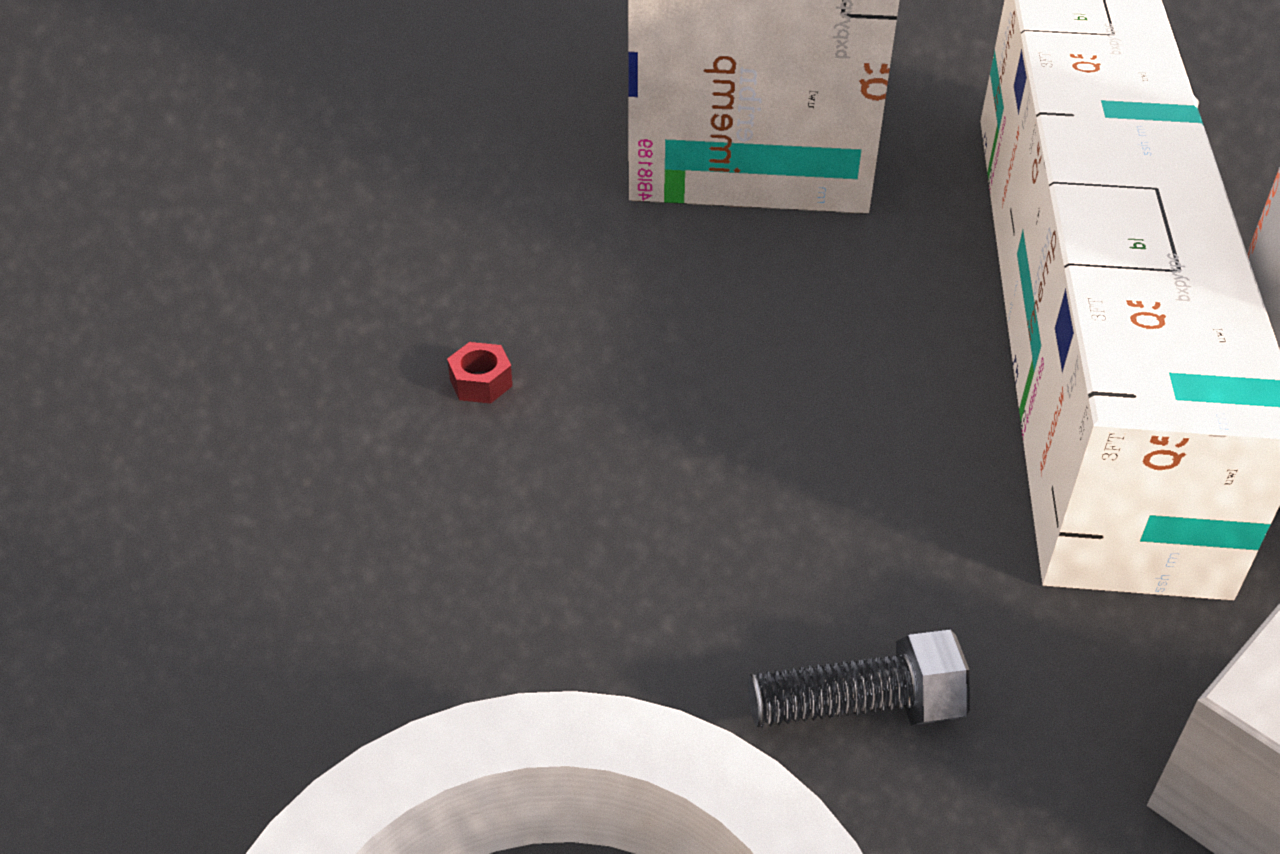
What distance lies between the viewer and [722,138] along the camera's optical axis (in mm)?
362

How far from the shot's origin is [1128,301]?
27.7 cm

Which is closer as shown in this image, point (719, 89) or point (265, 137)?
point (719, 89)

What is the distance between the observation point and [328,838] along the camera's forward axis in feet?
0.72

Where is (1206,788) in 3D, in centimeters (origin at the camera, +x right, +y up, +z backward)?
(9.4, -6.0, -23.6)

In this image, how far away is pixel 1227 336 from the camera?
0.27 m

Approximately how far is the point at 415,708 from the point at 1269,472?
0.16 meters

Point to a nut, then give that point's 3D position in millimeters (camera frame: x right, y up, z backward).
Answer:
(480, 362), at (-37, 15, -328)

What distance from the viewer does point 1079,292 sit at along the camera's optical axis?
0.28 meters

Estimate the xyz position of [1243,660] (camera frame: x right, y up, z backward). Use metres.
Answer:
(0.098, -0.038, -0.231)

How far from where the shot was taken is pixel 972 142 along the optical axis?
1.311 ft

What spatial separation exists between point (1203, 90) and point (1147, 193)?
5.52 inches

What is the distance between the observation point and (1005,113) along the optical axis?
36.6 cm

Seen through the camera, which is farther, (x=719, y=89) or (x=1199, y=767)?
(x=719, y=89)

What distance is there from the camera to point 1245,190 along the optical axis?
383mm

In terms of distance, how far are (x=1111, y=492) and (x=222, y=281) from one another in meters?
0.22

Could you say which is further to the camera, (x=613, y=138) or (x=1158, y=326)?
(x=613, y=138)

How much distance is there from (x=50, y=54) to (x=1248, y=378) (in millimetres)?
354
